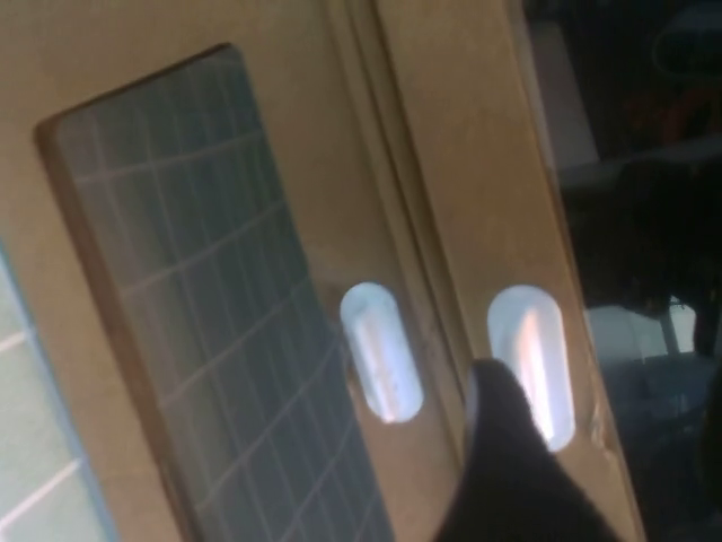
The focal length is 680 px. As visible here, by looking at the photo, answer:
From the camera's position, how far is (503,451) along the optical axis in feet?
0.263

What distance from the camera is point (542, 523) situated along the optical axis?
0.200 feet

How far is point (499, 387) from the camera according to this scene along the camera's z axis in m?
0.103

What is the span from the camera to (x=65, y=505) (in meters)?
0.242

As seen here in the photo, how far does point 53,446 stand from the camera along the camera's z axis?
0.243 m

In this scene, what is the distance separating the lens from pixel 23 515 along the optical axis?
22.7cm

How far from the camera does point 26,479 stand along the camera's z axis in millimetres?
231

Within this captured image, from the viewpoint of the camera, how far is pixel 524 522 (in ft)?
0.200
